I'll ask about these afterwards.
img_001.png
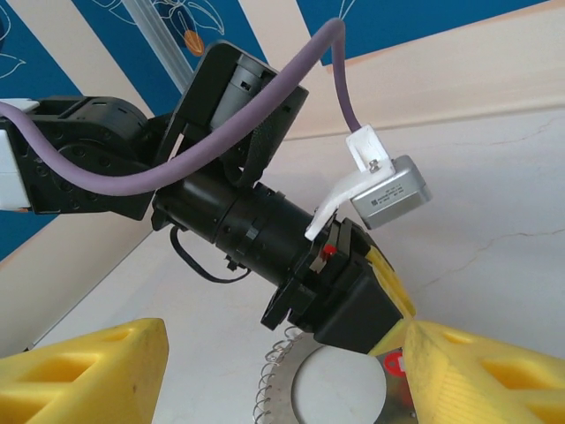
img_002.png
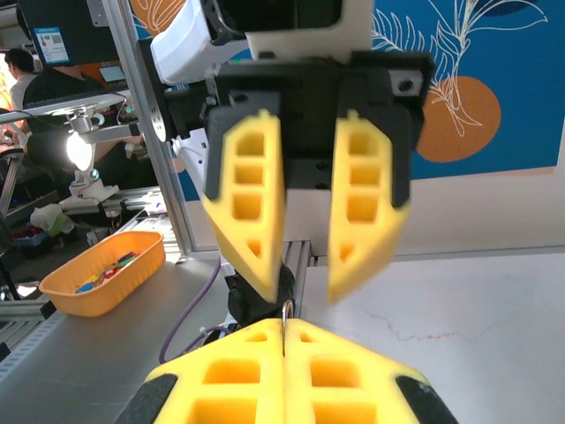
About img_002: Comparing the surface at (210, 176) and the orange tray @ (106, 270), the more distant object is the orange tray @ (106, 270).
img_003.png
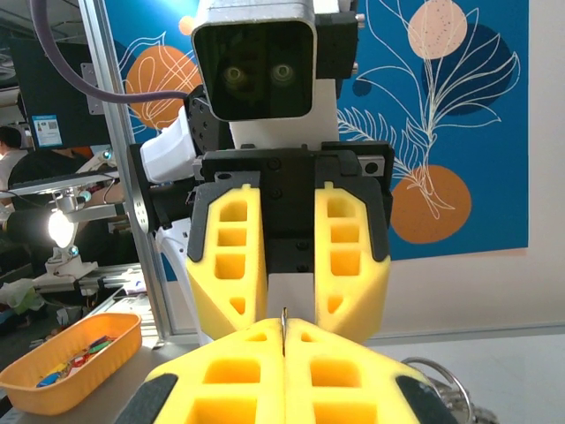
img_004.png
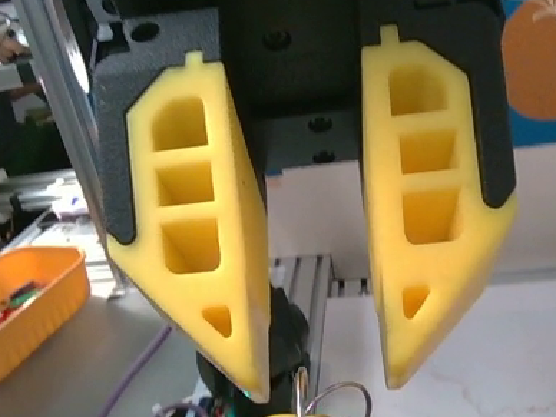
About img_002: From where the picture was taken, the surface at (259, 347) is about 7.5cm away.
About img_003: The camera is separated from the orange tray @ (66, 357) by 72.4cm.
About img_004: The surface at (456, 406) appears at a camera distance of 49.5cm.
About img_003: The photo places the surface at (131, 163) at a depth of 45.6cm.
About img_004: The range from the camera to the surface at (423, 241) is 10.8cm.
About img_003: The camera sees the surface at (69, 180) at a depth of 79.4cm.
